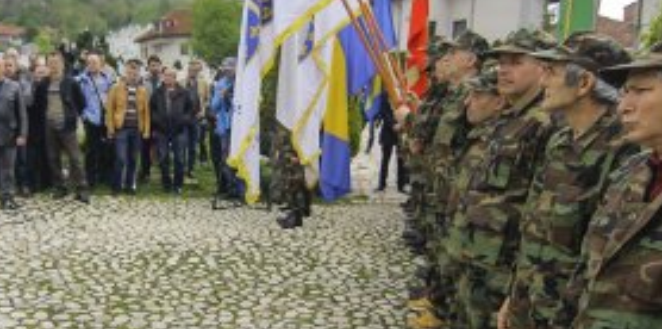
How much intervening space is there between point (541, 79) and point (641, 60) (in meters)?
1.52

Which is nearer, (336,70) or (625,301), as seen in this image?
(625,301)

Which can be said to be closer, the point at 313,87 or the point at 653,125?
the point at 653,125

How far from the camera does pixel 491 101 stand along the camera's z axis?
14.5 ft

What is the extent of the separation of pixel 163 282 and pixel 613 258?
436 centimetres

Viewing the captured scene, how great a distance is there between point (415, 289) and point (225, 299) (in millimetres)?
1644

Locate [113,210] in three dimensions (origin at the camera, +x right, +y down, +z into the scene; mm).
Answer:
(-2931, 619, 8640)

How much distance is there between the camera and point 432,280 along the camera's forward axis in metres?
5.57

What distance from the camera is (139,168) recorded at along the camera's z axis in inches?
441

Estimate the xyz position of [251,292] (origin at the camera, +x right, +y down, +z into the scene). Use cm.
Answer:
(-71, 111, 578)

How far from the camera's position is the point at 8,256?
247 inches

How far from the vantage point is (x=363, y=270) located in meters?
6.66

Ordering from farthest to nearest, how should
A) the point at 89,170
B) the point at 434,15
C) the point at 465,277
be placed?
the point at 434,15
the point at 89,170
the point at 465,277

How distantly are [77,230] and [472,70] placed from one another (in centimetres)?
473

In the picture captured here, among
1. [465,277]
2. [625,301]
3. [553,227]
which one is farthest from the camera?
[465,277]

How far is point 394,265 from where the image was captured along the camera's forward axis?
22.7 ft

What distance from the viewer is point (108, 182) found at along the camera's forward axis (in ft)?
34.2

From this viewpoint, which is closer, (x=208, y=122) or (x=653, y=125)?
(x=653, y=125)

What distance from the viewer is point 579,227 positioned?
9.76ft

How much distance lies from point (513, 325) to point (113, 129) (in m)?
7.67

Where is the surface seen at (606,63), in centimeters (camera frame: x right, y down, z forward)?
(116, -44, 314)

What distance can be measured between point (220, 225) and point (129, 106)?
2.68m

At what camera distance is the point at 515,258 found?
361cm
